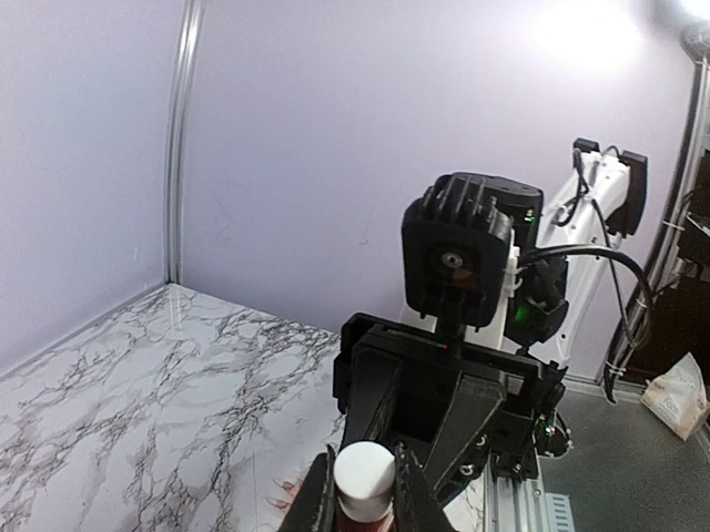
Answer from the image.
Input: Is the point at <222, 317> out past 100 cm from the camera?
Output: No
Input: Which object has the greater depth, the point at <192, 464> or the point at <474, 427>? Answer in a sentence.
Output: I'd go with the point at <192, 464>.
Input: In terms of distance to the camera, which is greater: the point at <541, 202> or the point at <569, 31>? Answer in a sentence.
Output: It's the point at <569, 31>.
